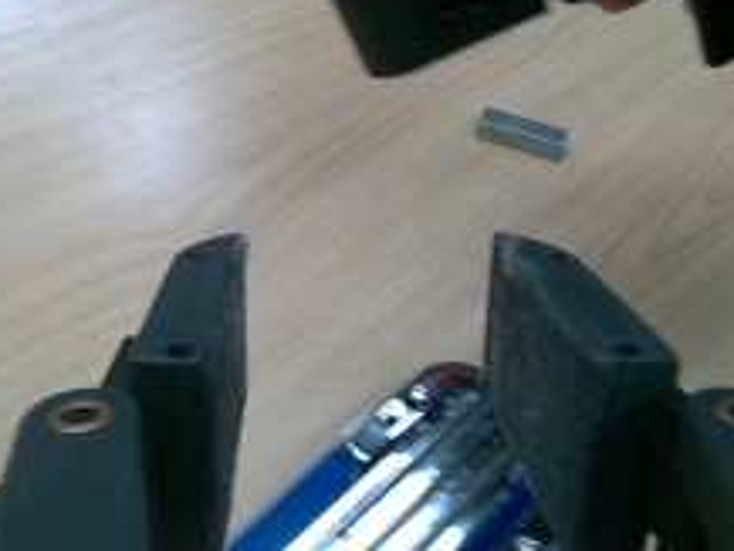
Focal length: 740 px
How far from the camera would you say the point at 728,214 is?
The point at 728,214 sits about 29.7 cm away.
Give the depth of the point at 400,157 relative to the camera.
About 29.7 cm.
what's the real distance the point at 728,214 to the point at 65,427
roughly 28.7 cm
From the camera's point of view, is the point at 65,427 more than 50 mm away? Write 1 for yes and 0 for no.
1
